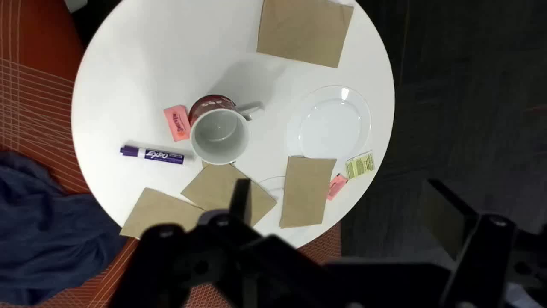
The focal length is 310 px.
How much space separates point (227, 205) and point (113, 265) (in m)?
0.484

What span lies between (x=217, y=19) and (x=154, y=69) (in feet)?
0.420

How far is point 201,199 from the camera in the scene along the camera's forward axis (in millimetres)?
620

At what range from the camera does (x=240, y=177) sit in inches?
24.58

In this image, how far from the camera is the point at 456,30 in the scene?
1442mm

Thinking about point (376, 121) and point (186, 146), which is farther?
point (376, 121)

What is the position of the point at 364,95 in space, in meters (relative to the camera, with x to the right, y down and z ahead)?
(0.178, -0.120, 0.631)

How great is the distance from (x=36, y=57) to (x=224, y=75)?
453 mm

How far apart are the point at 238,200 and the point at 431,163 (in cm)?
182.5

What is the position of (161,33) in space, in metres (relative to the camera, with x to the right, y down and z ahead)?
(-0.175, -0.186, 0.480)

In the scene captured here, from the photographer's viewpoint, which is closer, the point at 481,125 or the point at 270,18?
the point at 270,18

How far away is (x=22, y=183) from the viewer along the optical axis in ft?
2.441

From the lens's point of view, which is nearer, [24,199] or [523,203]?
[24,199]

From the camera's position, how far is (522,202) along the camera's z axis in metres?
2.092

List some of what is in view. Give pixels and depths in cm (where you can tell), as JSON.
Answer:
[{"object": "white table", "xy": [127, 94], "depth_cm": 50.1}, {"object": "brown napkins", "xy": [308, 192], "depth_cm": 68.8}, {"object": "purple marker", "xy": [154, 154], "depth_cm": 54.4}, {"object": "handle", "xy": [251, 109], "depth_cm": 53.7}, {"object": "pink packet", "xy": [177, 123], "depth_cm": 53.9}, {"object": "clear plate", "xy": [336, 124]}]

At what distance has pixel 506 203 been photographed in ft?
6.742

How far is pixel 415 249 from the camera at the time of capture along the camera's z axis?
78.99 inches

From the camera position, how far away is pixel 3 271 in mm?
762
